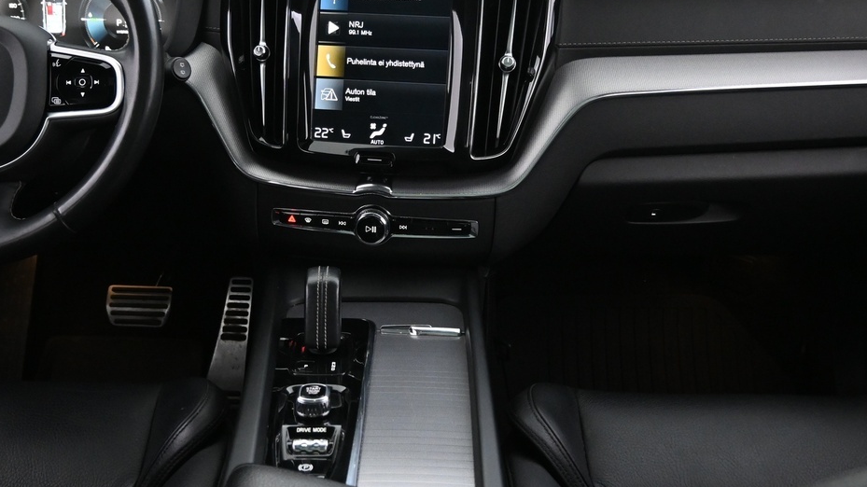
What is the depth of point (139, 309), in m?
1.428
